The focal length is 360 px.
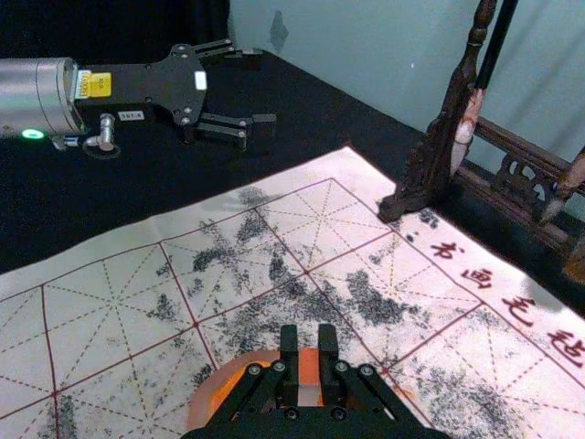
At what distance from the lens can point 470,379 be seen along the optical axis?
0.23m

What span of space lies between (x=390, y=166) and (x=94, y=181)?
1.112ft

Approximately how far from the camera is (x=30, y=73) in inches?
9.78

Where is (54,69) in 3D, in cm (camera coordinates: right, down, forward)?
(-16.7, -10.7, 25.2)

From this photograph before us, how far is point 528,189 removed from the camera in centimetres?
25.9

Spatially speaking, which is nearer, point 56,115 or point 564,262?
point 564,262

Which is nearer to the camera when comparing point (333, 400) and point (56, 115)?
point (333, 400)

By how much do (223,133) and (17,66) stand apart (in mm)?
149

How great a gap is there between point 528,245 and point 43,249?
441mm

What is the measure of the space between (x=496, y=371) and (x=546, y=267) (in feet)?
0.38

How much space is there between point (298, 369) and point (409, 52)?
0.43 metres

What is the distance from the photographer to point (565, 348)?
0.25 m

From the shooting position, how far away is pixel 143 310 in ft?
0.92

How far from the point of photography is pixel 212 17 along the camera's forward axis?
2.689 ft

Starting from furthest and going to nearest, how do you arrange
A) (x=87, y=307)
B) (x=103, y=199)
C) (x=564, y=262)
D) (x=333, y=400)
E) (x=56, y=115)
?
(x=103, y=199) > (x=87, y=307) > (x=56, y=115) > (x=564, y=262) > (x=333, y=400)

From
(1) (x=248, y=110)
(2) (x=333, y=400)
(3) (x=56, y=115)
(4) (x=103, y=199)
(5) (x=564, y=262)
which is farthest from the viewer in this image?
(1) (x=248, y=110)

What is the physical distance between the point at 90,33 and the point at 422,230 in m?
0.79

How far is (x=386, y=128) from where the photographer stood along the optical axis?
1.585 ft

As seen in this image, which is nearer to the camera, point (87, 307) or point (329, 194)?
point (87, 307)

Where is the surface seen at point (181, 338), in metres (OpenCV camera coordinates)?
(-0.080, 0.087, 0.263)

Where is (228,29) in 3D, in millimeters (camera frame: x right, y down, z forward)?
(-151, -460, 865)

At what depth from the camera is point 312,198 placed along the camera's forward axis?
380mm

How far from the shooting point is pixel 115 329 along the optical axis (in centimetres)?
26.9
